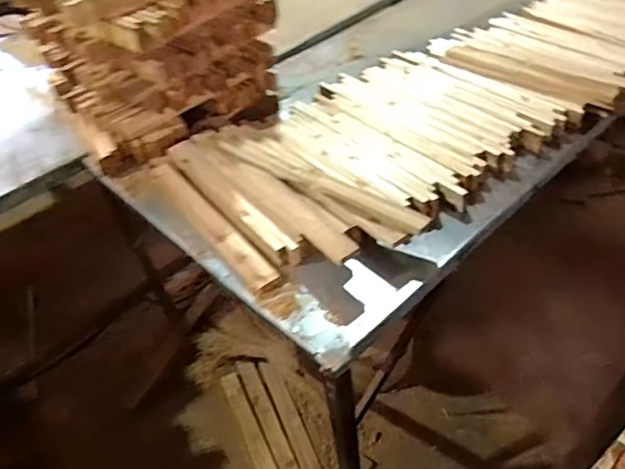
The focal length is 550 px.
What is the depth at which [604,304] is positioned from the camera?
5.002 feet

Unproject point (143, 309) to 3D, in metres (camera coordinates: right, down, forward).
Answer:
(-0.529, 0.236, 1.769)

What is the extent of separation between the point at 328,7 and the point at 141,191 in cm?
137.5

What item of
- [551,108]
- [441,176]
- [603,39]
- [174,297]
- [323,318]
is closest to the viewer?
[323,318]

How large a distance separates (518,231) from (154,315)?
1.163 meters

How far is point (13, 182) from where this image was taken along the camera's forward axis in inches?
53.39

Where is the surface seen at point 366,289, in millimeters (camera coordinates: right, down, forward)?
(112, 111, 1107)

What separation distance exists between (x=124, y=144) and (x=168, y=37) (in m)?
0.306

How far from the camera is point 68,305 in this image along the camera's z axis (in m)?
1.720

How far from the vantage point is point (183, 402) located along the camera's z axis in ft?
5.023

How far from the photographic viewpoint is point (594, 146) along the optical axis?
88.25 inches

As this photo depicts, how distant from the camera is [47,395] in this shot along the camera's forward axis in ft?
4.848

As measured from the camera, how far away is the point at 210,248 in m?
1.186

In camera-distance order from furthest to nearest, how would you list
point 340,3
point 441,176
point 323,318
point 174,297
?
point 340,3, point 174,297, point 441,176, point 323,318

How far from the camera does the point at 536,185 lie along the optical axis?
1.259 m

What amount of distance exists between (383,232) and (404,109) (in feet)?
1.515

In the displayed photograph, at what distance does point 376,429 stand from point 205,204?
0.766 m

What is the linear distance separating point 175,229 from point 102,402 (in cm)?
53.2

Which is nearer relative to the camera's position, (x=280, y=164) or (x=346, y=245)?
(x=346, y=245)

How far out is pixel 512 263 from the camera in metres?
1.662

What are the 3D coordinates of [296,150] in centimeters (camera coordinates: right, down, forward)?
(-3.4, -20.3, 133.5)

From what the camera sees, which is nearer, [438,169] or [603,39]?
[438,169]

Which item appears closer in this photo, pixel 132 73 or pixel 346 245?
pixel 346 245
